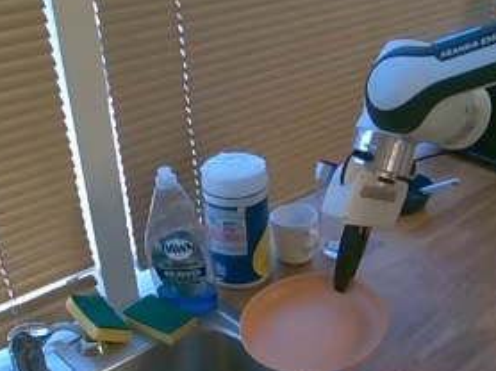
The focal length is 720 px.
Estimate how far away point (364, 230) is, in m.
1.02
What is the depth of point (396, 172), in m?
0.98
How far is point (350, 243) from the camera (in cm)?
101.8
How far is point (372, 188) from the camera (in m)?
0.98
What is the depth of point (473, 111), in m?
0.90
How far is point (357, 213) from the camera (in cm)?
95.4
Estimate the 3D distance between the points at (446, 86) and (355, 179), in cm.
17.9
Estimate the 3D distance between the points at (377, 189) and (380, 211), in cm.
4.3
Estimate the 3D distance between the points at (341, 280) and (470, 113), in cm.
29.8
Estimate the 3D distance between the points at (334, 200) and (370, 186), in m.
0.06
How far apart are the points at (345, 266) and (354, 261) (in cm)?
1.7
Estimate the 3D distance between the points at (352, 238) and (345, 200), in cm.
9.6
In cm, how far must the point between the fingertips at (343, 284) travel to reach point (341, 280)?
0.9
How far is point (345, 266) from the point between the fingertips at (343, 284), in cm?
3.0
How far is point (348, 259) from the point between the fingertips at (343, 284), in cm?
4.1
